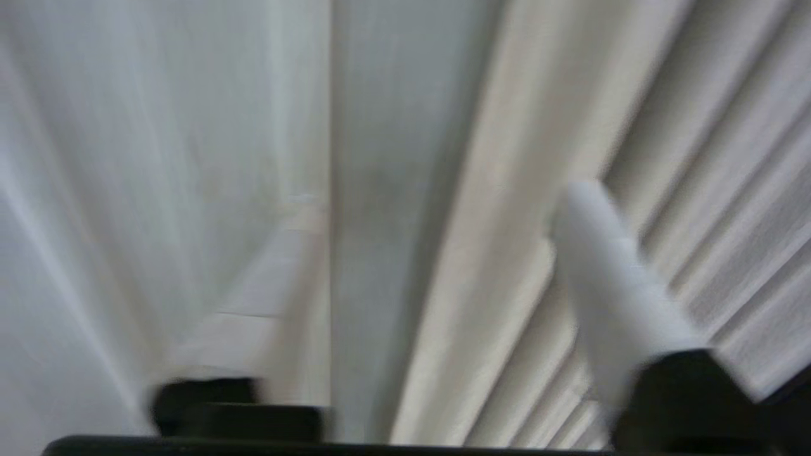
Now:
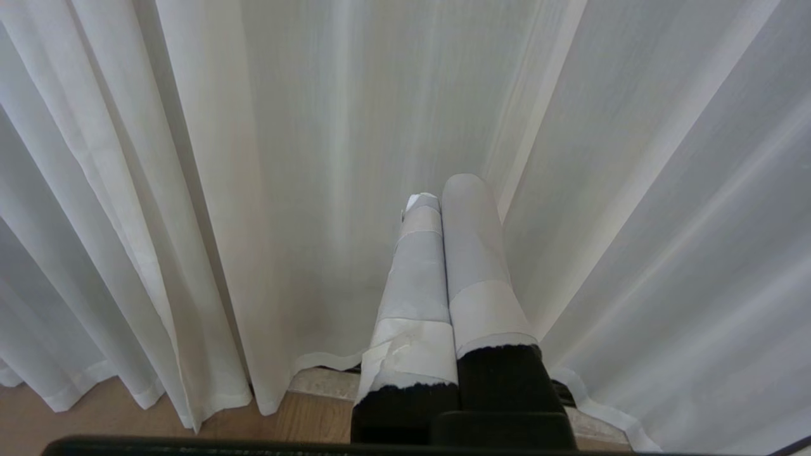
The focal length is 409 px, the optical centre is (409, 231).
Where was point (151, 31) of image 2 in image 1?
out of view
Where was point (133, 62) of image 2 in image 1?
out of view
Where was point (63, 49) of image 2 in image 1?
out of view
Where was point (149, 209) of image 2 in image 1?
out of view
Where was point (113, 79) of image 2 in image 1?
out of view
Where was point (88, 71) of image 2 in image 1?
out of view
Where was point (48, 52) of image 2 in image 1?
out of view
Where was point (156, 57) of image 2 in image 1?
out of view
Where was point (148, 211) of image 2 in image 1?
out of view
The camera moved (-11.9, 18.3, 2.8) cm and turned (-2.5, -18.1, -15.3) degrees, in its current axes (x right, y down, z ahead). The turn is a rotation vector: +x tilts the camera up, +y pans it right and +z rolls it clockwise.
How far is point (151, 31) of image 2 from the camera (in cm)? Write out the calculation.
Match in image 1: out of view, so can't triangulate
Estimated depth ≈ 43.9 cm
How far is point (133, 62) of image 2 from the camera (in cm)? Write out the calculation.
Match in image 1: out of view, so can't triangulate
Estimated depth ≈ 44.5 cm
